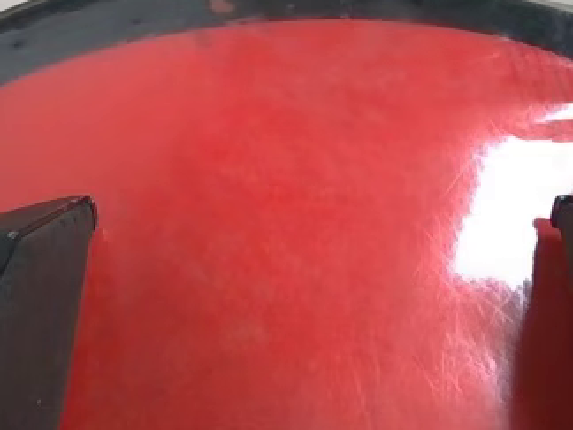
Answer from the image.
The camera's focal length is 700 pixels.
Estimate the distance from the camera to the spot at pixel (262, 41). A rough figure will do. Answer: 13 centimeters
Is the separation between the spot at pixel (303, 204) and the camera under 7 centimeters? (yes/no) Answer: no
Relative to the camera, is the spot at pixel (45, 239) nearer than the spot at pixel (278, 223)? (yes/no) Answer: yes
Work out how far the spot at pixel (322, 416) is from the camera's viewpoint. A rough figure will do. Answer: 10 centimeters
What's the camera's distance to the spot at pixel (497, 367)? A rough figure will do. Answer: 10 centimeters
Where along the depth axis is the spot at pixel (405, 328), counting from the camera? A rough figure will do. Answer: 10 centimeters
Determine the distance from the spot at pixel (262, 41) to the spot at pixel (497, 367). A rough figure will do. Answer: 7 centimeters
